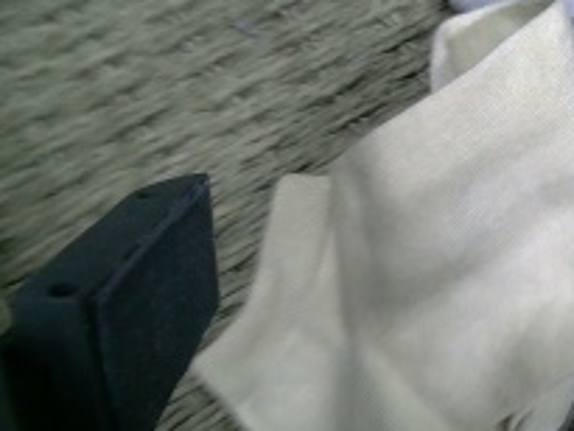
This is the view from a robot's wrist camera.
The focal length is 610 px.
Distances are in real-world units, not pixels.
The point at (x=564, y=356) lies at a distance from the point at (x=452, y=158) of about six centimetres.
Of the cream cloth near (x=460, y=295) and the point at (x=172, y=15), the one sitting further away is the point at (x=172, y=15).
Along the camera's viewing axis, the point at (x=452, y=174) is fourteen centimetres out.
